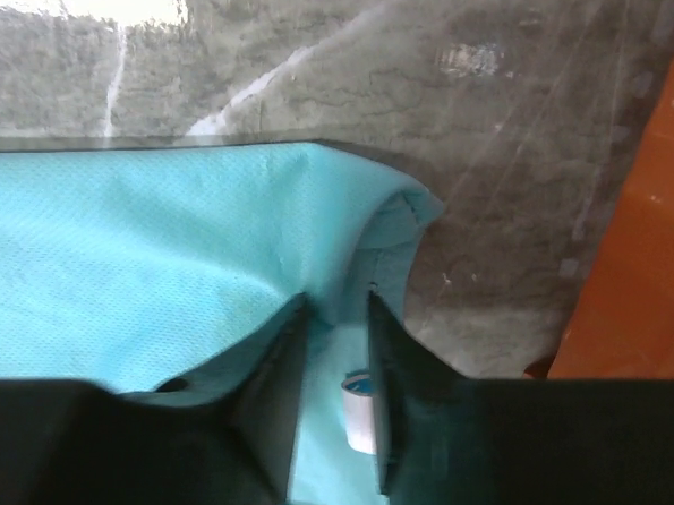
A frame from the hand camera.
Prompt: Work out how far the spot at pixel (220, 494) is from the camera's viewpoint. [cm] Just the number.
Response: 6.7

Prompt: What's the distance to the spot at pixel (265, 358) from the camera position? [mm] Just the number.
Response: 93

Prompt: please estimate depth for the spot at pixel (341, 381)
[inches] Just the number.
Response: 6.7

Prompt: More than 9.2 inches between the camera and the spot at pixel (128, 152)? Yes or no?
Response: No.

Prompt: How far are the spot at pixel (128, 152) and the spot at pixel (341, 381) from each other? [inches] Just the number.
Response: 4.3

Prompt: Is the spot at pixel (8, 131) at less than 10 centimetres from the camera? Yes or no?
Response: No.

